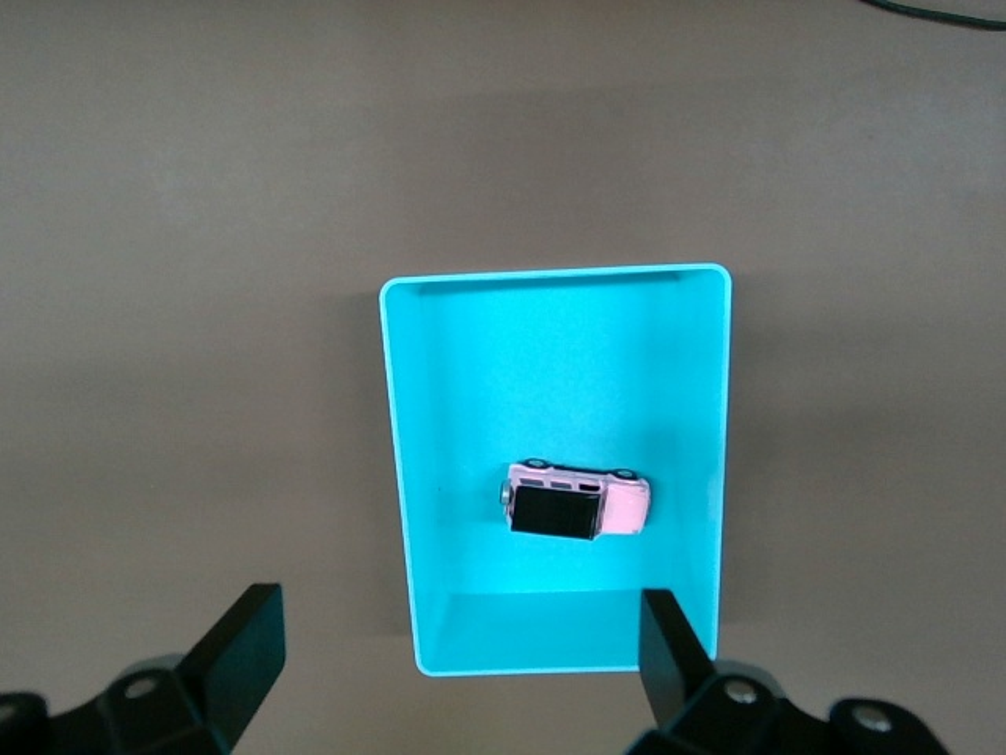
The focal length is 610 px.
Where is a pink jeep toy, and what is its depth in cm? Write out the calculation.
Position in the image: (550, 499)
Edges: (502, 492), (647, 509)
Span in the image = sqrt((647 - 502)^2 + (509 - 492)^2) = 146 px
True span: about 12.5 cm
Depth = focal length * true span / span in the image = 610 * 12.5 / 146 = 52.2 cm
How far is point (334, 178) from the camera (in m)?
0.500
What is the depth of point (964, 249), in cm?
49.9
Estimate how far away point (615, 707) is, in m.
0.609
